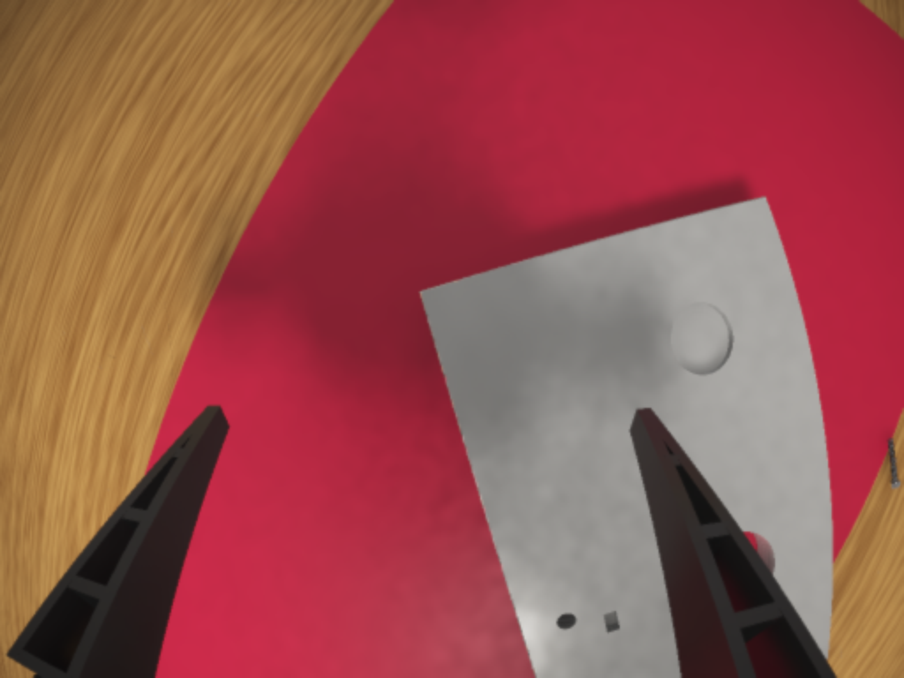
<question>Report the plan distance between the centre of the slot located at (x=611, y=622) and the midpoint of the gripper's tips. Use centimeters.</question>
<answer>approx. 9.2 cm</answer>
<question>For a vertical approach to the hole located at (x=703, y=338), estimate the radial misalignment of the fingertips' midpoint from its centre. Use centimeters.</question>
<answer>approx. 8.4 cm</answer>
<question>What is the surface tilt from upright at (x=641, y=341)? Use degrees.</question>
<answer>approx. 90 deg</answer>
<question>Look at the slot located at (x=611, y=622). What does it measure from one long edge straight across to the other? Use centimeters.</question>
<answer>approx. 0.4 cm</answer>
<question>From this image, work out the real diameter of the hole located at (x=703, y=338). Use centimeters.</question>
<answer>approx. 2.2 cm</answer>
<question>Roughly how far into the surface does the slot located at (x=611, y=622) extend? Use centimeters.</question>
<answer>approx. 0.4 cm</answer>
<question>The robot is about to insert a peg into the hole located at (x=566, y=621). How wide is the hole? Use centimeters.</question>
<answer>approx. 0.7 cm</answer>
